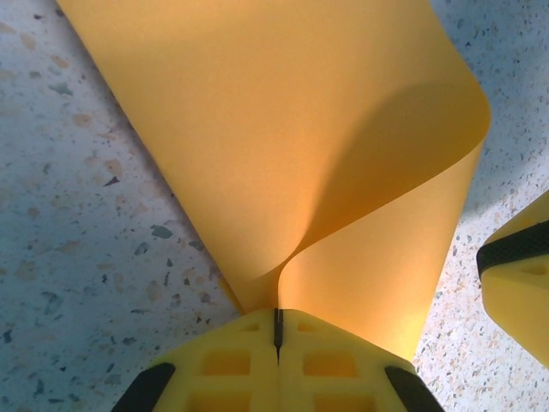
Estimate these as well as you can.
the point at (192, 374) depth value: 0.061 m
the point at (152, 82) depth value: 0.067 m
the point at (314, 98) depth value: 0.085 m
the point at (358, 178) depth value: 0.096 m
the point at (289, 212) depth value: 0.086 m
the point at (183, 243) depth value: 0.084 m
